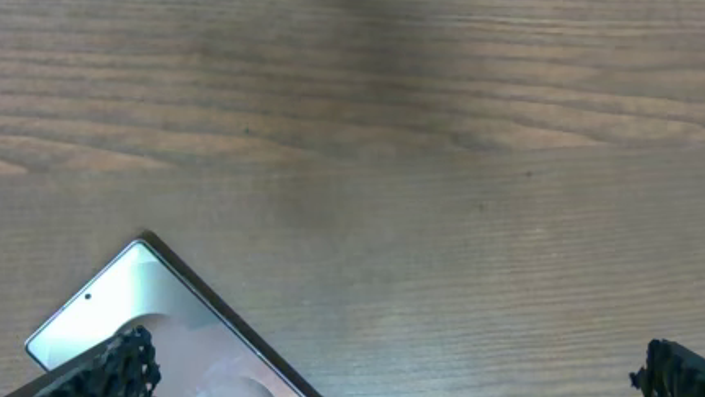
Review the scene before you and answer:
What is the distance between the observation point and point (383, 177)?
1.050 ft

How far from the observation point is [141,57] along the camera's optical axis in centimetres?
32.5

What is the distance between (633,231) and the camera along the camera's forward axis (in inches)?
12.68

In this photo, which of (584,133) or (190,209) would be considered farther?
(584,133)

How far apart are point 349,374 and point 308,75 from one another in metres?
0.177

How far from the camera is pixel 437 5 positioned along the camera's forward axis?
13.53 inches

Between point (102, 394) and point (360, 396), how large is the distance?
232mm

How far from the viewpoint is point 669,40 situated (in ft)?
1.148

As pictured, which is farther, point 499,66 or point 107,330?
point 499,66

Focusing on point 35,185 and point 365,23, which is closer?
point 35,185

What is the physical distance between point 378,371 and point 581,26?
0.262 m

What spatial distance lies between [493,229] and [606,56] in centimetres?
14.8

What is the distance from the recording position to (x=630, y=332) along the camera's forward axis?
1.019ft

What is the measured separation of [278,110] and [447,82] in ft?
0.350

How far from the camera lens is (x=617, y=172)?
0.329 m

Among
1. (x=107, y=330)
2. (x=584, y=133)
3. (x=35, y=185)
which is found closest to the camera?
(x=107, y=330)

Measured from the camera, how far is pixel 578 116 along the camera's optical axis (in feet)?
1.098

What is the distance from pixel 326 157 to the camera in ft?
1.051

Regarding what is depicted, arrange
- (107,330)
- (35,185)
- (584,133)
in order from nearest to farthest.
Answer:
(107,330)
(35,185)
(584,133)

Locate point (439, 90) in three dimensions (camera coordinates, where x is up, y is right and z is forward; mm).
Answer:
(69, 56, 333)

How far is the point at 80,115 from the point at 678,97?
37.9cm

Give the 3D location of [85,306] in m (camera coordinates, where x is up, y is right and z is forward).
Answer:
(-0.055, -0.135, 0.289)

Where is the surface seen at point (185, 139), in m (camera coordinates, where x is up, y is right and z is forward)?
(0.034, -0.095, 0.318)
